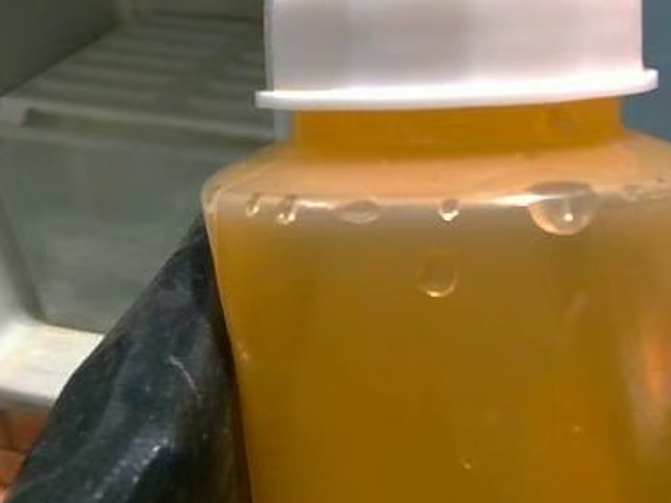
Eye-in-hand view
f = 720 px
From where this photo was taken, how far away is the surface at column 219, row 299? (in cm) Round it. Just the number. Answer: 7
From where this photo was taken, how far away is the surface at column 298, row 420? (in cm) Round it. Just the number. Answer: 6
From where this photo was taken, how far away is the surface at column 141, row 374? (in cm) Round it. Just the number. Answer: 6
From where this photo was taken, how far away is the surface at column 24, row 368? (in cm) Round it. Just the number. Answer: 72
From where this photo was taken, how far away is the surface at column 0, row 427? (in cm) Round it. Just the number. Answer: 76
From where this photo was taken, how far away is the surface at column 340, row 429? (in cm) Round it. Just the number. Answer: 6
Determine whether the surface at column 15, row 459 is positioned at a distance of less than 160 cm from the camera. Answer: yes
The surface at column 219, row 299 from the surface at column 24, row 368, distance? (in cm) Round it. Just the number. Answer: 72
